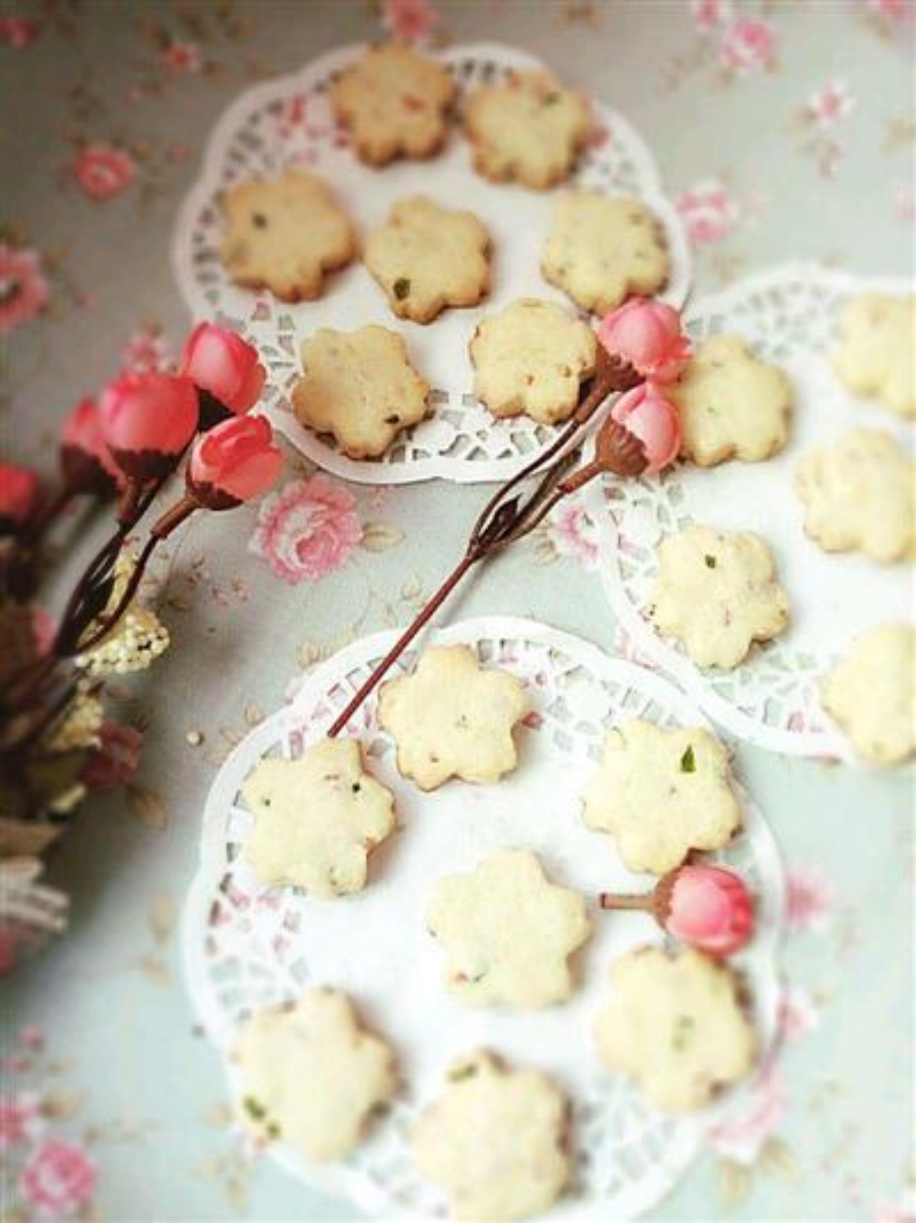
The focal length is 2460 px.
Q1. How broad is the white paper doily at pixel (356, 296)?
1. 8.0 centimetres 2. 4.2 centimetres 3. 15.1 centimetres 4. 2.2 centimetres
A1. 3.

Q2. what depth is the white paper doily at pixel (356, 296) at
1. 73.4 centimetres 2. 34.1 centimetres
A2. 1.

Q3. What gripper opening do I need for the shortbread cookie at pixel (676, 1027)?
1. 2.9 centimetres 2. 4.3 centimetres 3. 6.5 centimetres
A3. 2.

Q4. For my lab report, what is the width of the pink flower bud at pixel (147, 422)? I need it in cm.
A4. 2.5 centimetres

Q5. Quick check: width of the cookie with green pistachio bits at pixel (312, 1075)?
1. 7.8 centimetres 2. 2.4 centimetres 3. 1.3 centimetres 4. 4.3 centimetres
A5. 4.

